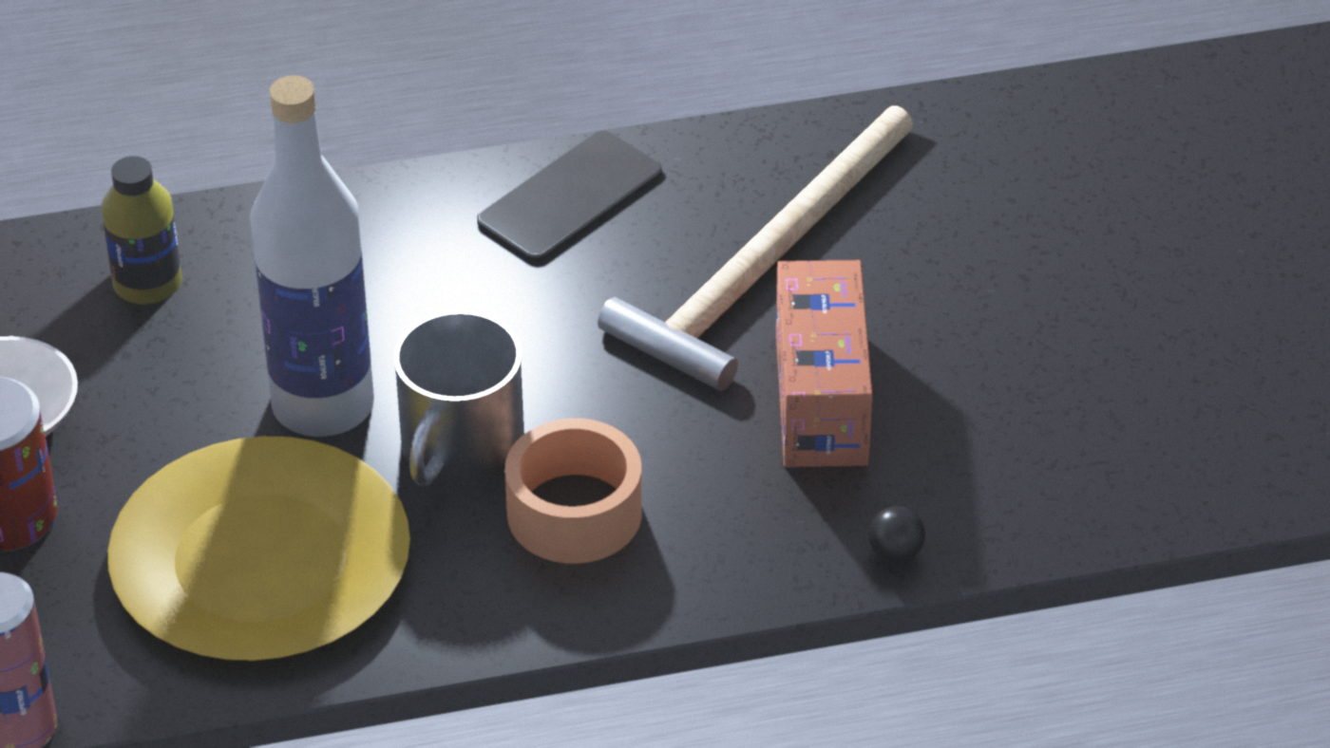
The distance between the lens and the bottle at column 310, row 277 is 8 feet.
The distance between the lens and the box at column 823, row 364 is 8 feet.
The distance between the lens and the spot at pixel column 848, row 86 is 14 feet.
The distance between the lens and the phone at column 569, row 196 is 9 feet.
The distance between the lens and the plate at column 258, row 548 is 8 feet.
